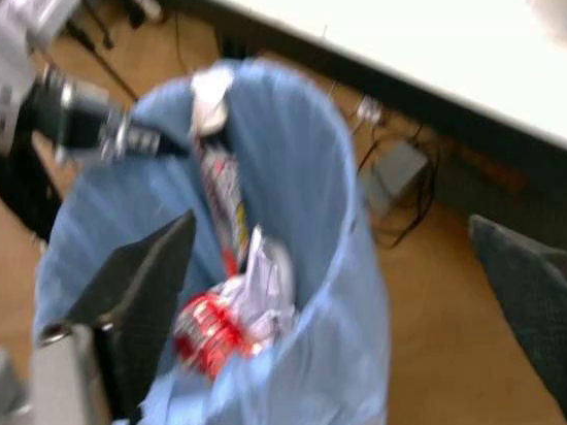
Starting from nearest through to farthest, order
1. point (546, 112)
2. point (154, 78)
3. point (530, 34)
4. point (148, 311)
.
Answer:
point (148, 311), point (546, 112), point (530, 34), point (154, 78)

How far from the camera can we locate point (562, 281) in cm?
7.9

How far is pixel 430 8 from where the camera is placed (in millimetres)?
340

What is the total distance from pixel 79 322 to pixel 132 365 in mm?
14

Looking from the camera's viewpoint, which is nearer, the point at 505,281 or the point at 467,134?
the point at 505,281

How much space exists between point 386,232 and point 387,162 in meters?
0.224

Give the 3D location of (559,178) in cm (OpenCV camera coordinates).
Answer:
(19.3, -1.8, 22.4)

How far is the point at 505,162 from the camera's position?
0.806 feet

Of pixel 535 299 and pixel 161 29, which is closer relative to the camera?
pixel 535 299

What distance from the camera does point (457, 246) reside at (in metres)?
1.084

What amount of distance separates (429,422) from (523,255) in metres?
0.894

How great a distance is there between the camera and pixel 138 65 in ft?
6.438

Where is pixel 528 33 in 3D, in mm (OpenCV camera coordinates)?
(221, -121, 292)

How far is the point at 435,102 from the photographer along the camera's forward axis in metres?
0.273

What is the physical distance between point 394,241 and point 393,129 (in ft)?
1.453

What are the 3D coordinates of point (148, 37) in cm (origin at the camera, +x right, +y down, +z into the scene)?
(-83.3, -81.4, 210.3)

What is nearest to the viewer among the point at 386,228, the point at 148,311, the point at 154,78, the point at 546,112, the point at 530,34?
the point at 148,311

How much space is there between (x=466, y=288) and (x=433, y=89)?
2.914ft

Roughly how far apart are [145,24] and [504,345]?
231.5cm

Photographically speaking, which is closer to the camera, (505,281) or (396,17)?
(505,281)

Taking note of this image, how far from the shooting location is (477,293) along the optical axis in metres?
0.988

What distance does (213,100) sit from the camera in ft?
1.027

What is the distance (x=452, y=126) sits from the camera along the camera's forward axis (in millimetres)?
268
